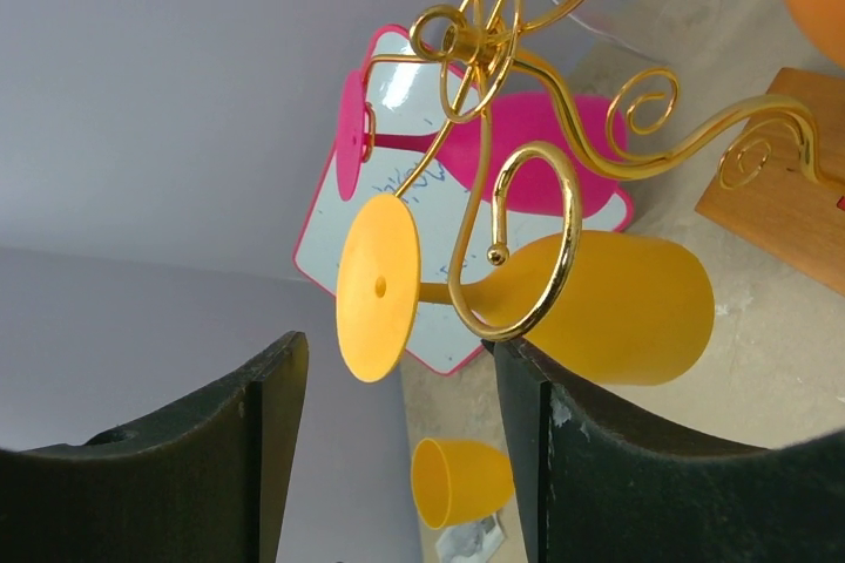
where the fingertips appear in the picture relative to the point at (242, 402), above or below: above
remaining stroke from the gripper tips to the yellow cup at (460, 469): 9 cm
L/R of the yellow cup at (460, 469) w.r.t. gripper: right
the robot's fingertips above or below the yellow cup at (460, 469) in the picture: above
